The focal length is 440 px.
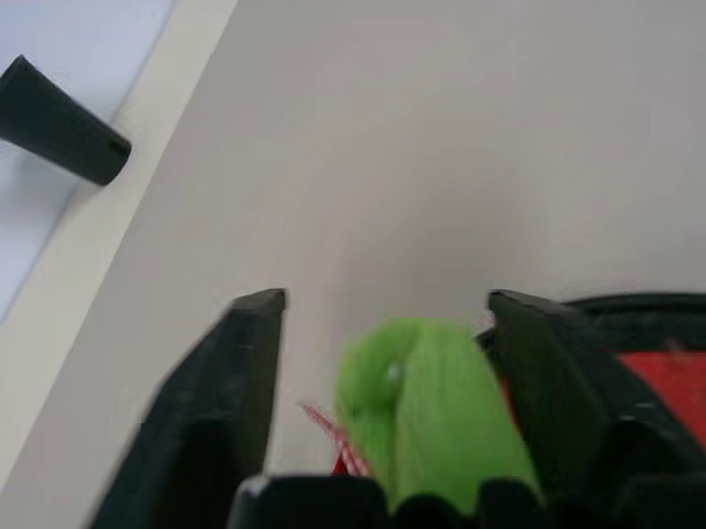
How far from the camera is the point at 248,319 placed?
0.077 m

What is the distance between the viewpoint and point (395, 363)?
10.1 centimetres

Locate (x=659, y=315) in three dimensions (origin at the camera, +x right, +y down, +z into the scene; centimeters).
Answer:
(8.6, 1.2, 11.9)

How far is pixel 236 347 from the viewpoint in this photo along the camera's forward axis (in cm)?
7.0

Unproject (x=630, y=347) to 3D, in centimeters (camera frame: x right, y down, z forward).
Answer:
(7.8, 2.2, 11.9)

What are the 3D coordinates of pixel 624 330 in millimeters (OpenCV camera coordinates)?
(78, 17, 122)

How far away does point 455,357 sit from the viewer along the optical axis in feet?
0.296

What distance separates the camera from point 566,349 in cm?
7.0

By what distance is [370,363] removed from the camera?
10.4 cm

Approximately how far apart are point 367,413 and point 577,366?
49 mm

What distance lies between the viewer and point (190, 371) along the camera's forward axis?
0.066 m

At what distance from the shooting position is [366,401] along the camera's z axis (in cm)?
10.1

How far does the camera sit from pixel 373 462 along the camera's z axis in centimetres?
9.3
